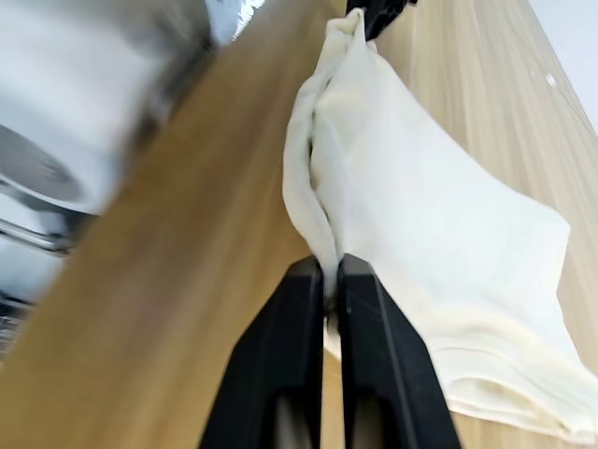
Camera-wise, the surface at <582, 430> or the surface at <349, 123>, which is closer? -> The surface at <349, 123> is closer to the camera.
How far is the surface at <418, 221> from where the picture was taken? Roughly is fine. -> About 184 millimetres.
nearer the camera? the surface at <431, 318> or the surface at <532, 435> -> The surface at <431, 318> is closer.
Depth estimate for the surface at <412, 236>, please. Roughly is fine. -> The depth is 174 millimetres.
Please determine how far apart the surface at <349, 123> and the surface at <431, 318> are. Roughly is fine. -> Approximately 116 millimetres.
